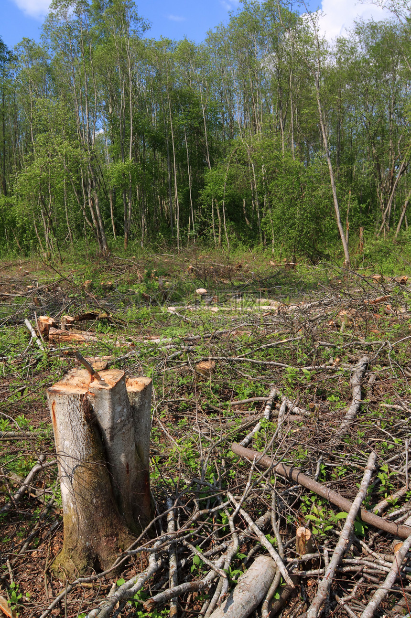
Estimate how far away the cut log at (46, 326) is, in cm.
512.9
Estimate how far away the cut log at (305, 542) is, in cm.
206.1
